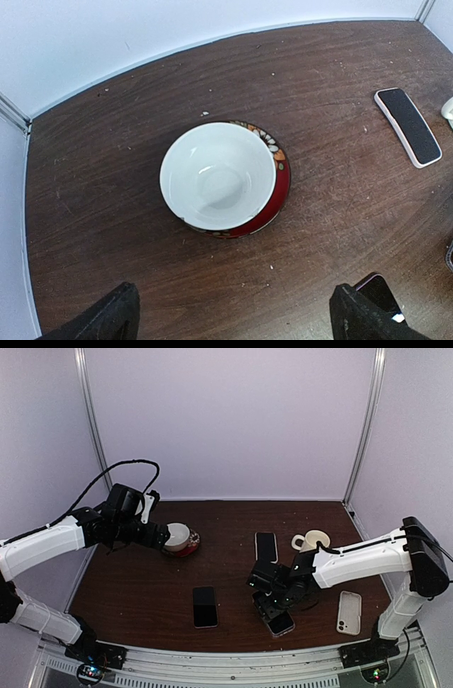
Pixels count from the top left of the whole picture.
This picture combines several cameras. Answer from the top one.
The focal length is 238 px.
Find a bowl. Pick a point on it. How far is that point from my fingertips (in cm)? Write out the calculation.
Where the fingertips would meet: pixel (235, 300), depth ≈ 9.3 cm
Bowl: pixel (216, 178), depth ≈ 28.2 cm
Ahead = object depth − fingertip depth = 28.2 − 9.3 = 18.9 cm
Right of the fingertips ≈ -2.1 cm
Down from the fingertips ≈ -5.2 cm
Total distance = √(ahead² + right² + down²) = √(18.9² + (-2.1)² + (-5.2)²) = 19.7 cm
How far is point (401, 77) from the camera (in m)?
0.376
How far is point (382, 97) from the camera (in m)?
0.341
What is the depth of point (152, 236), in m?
0.286
